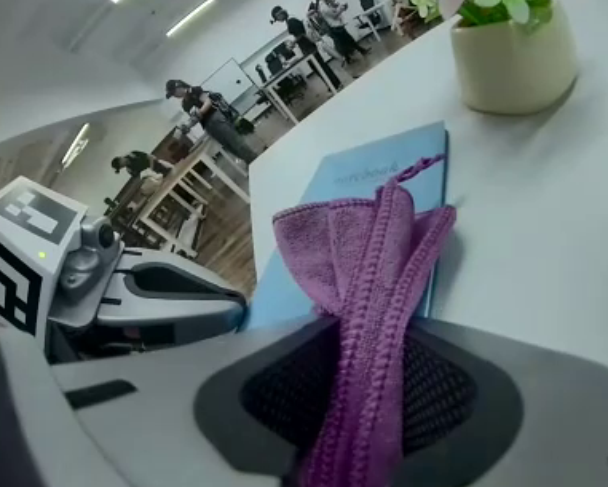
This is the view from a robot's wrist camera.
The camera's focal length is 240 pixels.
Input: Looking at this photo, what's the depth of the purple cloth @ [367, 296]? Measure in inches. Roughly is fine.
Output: ~4 inches
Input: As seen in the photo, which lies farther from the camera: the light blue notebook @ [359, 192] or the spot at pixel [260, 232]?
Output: The spot at pixel [260, 232]
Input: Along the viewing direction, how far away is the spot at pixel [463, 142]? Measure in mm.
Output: ~158 millimeters
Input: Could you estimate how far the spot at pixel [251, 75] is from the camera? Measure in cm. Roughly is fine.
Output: ~477 centimeters
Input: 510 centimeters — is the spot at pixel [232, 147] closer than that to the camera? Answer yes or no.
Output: Yes
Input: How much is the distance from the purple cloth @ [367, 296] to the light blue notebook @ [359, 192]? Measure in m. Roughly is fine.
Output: ~0.12 meters
